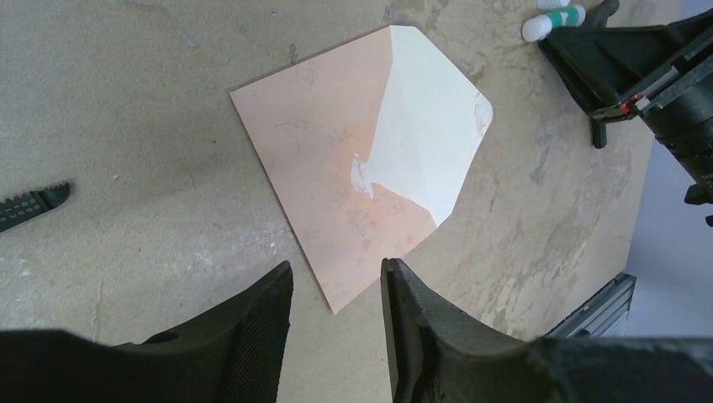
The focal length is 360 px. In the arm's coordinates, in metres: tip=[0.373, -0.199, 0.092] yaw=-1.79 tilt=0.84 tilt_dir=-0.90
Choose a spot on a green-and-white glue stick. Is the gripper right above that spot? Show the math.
Green-and-white glue stick: pixel (560, 20)
Spot straight below the gripper: (268, 221)
Gap right in the picture ≈ 0.262 m
Gap up in the picture ≈ 0.147 m
Picture right, in the arm's axes = (cos(yaw), sin(yaw)) = (cos(-1.79), sin(-1.79)) = (-0.217, -0.976)
Picture up, in the arm's axes = (-sin(yaw), cos(yaw)) = (0.976, -0.217)
Move = gap right * picture right + gap up * picture up = 0.262 * (-0.217, -0.976) + 0.147 * (0.976, -0.217) = (0.087, -0.288) m
Goal = tip + move = (0.373, -0.199) + (0.087, -0.288) = (0.460, -0.487) m
Distance to move = sqrt(0.087^2 + (-0.288)^2) = 0.301 m
Lined up (within 0.02 m)? 0.301 >= 0.02, so no
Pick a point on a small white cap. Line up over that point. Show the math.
Small white cap: pixel (538, 25)
Spot straight below the gripper: (268, 221)
Gap right in the picture ≈ 0.239 m
Gap up in the picture ≈ 0.139 m
Picture right, in the arm's axes = (cos(yaw), sin(yaw)) = (cos(-1.79), sin(-1.79)) = (-0.217, -0.976)
Picture up, in the arm's axes = (-sin(yaw), cos(yaw)) = (0.976, -0.217)
Move = gap right * picture right + gap up * picture up = 0.239 * (-0.217, -0.976) + 0.139 * (0.976, -0.217) = (0.084, -0.263) m
Goal = tip + move = (0.373, -0.199) + (0.084, -0.263) = (0.457, -0.462) m
Distance to move = sqrt(0.084^2 + (-0.263)^2) = 0.276 m
Lined up to begin with (within 0.02 m)? 0.276 >= 0.02, so no
